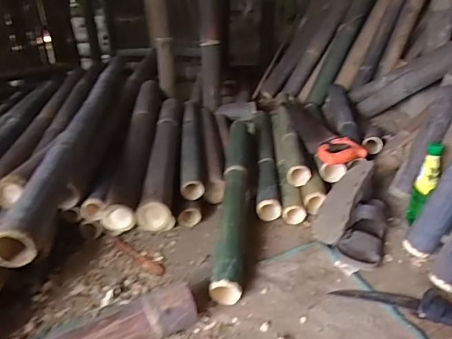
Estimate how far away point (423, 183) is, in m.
0.937
